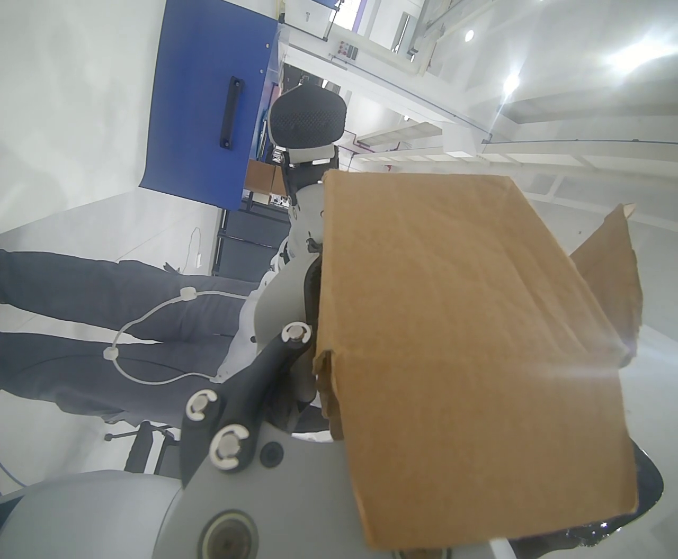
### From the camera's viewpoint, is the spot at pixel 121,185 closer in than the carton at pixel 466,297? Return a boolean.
false

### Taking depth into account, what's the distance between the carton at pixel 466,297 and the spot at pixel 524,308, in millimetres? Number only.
17

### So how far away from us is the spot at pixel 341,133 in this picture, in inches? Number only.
7.9

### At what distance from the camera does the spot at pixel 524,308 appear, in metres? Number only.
0.076

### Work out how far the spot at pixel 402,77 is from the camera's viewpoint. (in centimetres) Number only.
472.9

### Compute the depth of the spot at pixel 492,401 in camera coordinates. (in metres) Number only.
0.061

